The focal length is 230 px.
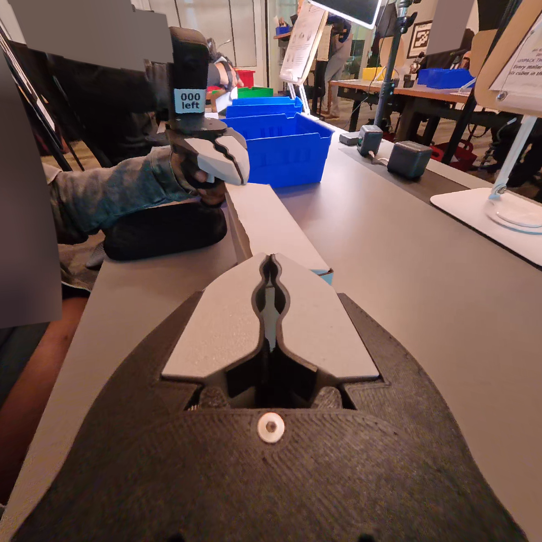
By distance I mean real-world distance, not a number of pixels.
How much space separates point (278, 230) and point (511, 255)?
358mm

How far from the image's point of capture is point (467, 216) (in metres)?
0.39

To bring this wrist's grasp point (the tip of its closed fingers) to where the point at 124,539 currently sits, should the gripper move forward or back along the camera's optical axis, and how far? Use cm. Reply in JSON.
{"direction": "back", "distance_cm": 10.8}

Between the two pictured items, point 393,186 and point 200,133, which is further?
point 393,186

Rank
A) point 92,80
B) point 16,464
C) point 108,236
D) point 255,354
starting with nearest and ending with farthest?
point 255,354
point 16,464
point 108,236
point 92,80

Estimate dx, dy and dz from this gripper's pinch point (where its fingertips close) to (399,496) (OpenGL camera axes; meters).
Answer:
(0.023, -0.049, 0.104)

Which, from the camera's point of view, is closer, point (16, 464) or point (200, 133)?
point (16, 464)

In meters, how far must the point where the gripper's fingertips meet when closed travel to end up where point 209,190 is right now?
0.21

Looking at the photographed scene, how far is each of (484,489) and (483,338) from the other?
0.837 feet

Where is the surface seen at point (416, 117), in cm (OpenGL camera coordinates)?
(133.4, 141.2, -208.9)

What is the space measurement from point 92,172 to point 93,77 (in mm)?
596

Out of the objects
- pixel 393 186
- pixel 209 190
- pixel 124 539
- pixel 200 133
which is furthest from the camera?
pixel 393 186

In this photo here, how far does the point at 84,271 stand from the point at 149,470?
19.16 inches

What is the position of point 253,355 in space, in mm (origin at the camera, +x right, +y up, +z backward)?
(-5, -26, -70)

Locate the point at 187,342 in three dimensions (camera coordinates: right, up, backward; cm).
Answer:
(-2.7, -2.3, -7.3)

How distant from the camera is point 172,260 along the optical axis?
33.0 centimetres

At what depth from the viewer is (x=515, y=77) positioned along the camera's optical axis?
326 mm

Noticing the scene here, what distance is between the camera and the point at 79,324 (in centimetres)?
25.4

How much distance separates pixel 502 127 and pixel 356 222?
1637 mm

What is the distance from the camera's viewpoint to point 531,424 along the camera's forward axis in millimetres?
176

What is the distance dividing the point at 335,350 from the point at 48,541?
2.69 inches

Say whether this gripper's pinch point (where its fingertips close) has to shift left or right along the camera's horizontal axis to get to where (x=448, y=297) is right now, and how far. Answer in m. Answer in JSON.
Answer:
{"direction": "right", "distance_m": 0.211}

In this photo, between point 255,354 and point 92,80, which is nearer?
point 255,354

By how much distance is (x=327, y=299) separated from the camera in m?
0.09

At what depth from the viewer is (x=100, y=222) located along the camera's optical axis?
378 millimetres

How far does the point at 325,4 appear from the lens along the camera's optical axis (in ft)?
2.06

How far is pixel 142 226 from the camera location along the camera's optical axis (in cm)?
36.1
